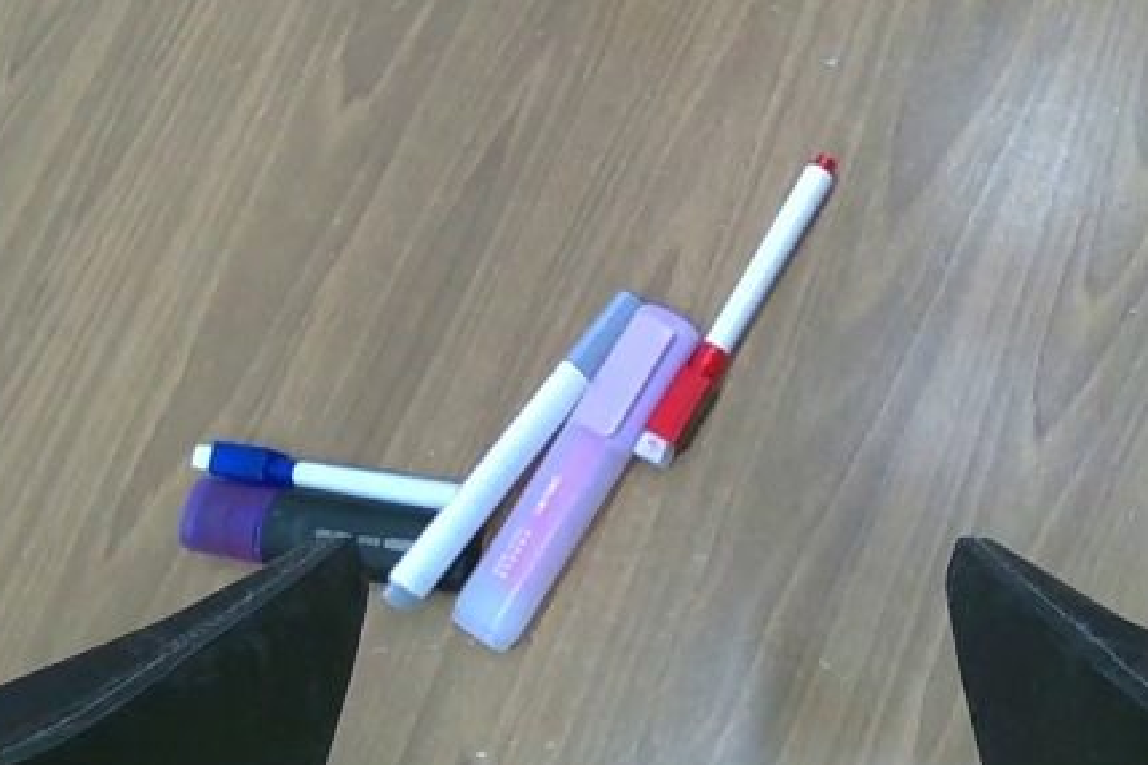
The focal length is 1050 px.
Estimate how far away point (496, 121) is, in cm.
38.0
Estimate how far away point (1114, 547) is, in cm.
29.4
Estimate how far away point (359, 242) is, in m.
0.38
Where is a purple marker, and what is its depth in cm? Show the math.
Location: (579, 472)
Edges: (475, 639), (677, 317)
Size in pixels = √((677 - 475)² + (639 - 317)²) = 380 px
Physical size ≈ 11.7 cm
Distance from the camera = focal length · physical size / size in pixels = 1050 · 11.7 / 380 = 32.3 cm
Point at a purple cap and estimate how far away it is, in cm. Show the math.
Location: (223, 514)
Edges: (219, 554), (231, 483)
Size in pixels = √((231 - 219)² + (554 - 483)²) = 72 px
Physical size ≈ 2.4 cm
Distance from the camera = focal length · physical size / size in pixels = 1050 · 2.4 / 72 = 35.0 cm
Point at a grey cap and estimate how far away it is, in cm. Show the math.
Location: (603, 333)
Edges: (579, 368), (629, 293)
Size in pixels = √((629 - 579)² + (368 - 293)²) = 90 px
Physical size ≈ 2.9 cm
Distance from the camera = focal length · physical size / size in pixels = 1050 · 2.9 / 90 = 33.8 cm
